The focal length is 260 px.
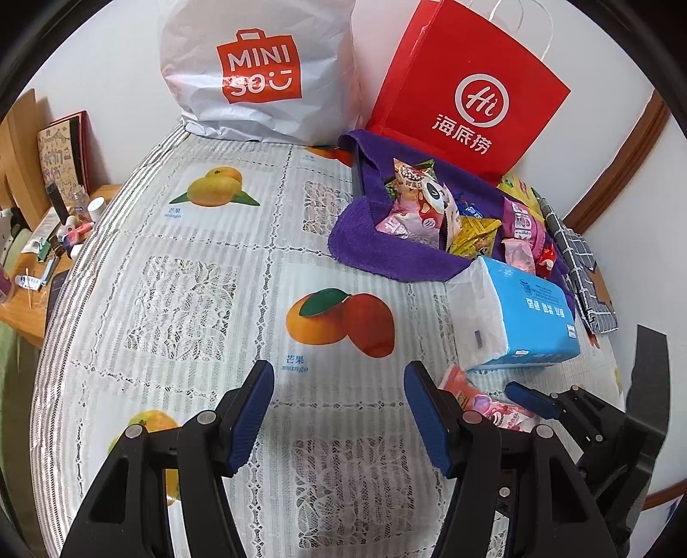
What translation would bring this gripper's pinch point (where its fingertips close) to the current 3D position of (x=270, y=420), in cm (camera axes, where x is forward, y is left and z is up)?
(1.4, 4.1, -3.9)

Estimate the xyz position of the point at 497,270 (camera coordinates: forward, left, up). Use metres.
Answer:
(0.190, -0.131, 0.023)

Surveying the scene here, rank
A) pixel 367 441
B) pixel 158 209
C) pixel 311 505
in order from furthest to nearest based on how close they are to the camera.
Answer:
pixel 158 209 > pixel 367 441 > pixel 311 505

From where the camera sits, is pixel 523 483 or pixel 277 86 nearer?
pixel 523 483

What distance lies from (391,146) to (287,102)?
0.153 meters

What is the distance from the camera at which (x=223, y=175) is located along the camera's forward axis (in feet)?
0.771

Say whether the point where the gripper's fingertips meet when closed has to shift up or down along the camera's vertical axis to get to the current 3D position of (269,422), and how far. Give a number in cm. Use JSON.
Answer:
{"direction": "down", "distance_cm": 4.0}

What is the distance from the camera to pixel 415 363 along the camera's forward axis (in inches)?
4.42

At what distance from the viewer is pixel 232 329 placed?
6.52 inches

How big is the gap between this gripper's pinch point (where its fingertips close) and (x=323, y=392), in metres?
0.043

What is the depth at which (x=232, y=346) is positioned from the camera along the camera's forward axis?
160 millimetres

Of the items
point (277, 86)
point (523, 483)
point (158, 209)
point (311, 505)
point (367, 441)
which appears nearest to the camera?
point (523, 483)

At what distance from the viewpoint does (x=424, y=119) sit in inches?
11.24

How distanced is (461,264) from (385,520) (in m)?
0.214

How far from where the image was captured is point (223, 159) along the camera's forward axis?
249mm

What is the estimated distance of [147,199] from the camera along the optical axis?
0.636 ft

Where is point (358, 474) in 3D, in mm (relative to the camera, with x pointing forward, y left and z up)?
(139, -12, -110)

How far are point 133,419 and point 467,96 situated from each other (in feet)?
1.549

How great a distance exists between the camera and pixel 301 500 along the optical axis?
0.396 ft

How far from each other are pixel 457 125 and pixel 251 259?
329 millimetres

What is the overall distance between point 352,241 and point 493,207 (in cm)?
32.1

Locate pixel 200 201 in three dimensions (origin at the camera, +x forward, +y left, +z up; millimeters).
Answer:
(210, 129, 91)

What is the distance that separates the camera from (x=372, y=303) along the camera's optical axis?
0.209 m

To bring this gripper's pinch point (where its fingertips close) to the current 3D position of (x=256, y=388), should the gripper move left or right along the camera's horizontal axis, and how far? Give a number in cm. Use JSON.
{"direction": "left", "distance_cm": 3.2}

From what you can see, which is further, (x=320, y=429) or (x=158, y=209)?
(x=158, y=209)

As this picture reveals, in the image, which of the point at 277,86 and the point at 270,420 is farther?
the point at 277,86

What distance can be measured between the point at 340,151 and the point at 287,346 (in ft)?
0.911
